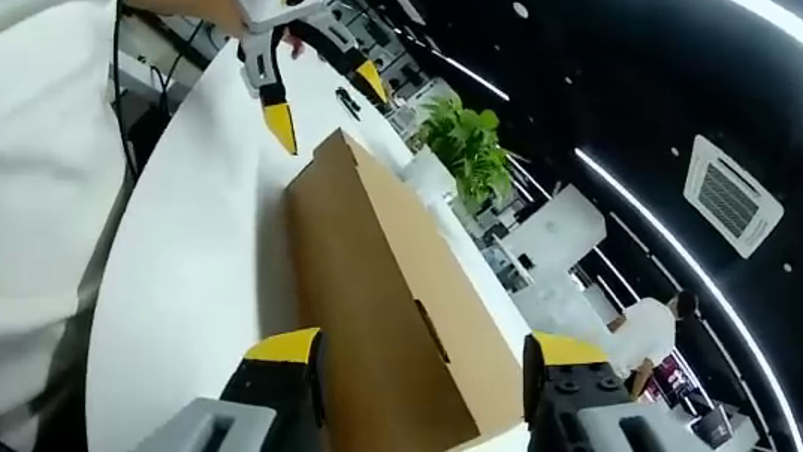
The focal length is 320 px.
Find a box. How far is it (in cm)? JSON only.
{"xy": [423, 374], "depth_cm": 13.7}
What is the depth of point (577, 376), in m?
0.069
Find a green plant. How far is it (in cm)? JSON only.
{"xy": [459, 135], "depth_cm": 82.0}
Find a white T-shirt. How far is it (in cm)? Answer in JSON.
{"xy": [646, 334], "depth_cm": 155.1}
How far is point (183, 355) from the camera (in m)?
0.112
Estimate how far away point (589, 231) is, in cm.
499.0
